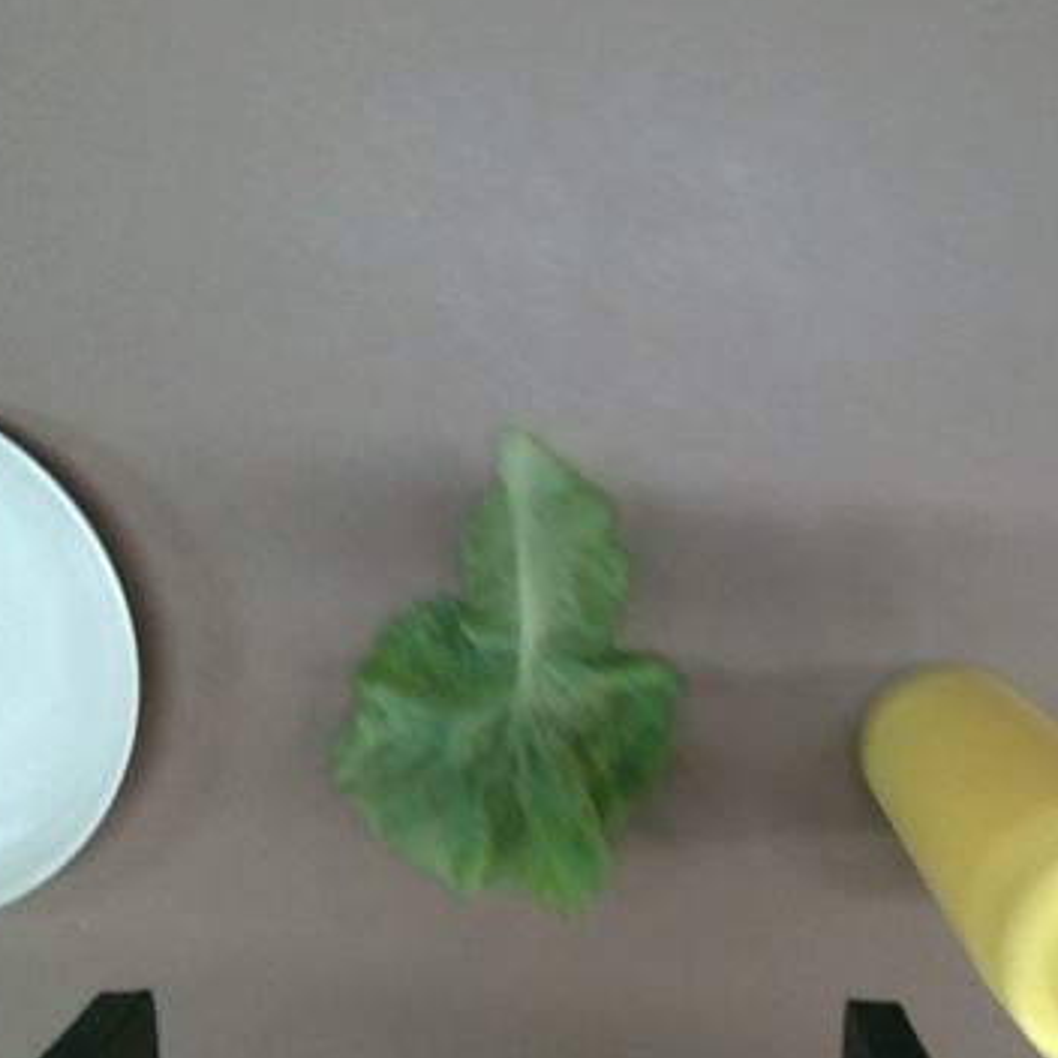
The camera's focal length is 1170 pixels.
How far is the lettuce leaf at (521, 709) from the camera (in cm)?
43.9
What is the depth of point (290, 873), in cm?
44.4
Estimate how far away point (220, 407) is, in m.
0.408
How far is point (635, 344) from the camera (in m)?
0.400
